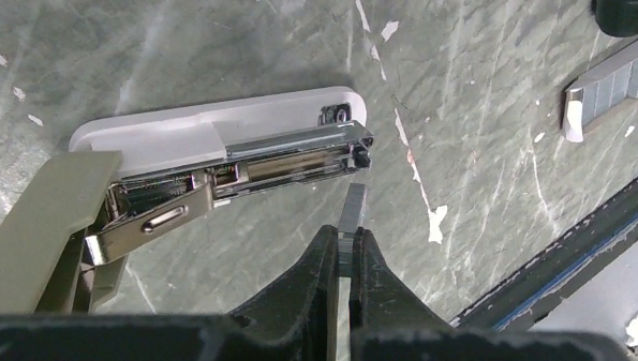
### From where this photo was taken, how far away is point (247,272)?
Its depth is about 22.6 cm.

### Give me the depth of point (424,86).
I'd say 20.8 cm.

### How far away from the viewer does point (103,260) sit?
I'd estimate 13.0 cm.

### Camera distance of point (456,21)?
I'd say 19.5 cm.

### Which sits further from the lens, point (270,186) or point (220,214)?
Point (220,214), it's more distant.

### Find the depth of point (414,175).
Close to 23.9 cm.

